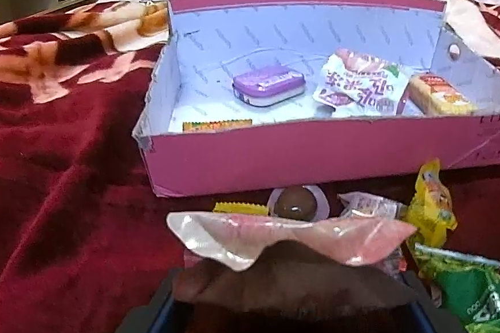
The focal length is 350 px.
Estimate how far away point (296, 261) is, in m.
0.087
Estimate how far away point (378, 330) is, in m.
0.140
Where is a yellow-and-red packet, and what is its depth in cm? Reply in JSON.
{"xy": [443, 94], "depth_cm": 27.0}
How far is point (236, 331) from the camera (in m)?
0.141
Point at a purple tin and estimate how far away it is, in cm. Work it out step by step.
Position in the image: (269, 86)
Opposite edges: (236, 95), (303, 76)
Size in pixels = sqrt((303 - 236)**2 + (95 - 76)**2) = 70 px
Real size ~ 6.1 cm
Depth = focal length * real size / size in pixels = 350 * 6.1 / 70 = 30.5 cm
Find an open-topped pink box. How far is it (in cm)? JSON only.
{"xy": [339, 158], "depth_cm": 21.1}
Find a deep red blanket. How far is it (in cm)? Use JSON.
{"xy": [19, 193], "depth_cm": 18.4}
